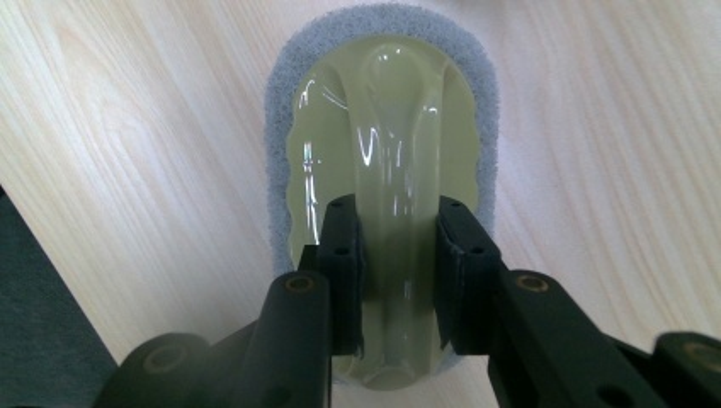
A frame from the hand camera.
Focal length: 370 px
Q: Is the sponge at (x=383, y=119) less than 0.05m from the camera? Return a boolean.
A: false
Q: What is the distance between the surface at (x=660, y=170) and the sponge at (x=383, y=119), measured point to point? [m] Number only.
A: 0.159
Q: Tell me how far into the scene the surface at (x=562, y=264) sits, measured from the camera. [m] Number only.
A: 0.184
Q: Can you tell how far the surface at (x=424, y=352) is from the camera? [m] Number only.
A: 0.101
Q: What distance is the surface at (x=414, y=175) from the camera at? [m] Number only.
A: 0.094
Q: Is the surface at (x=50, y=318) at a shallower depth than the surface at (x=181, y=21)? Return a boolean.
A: false
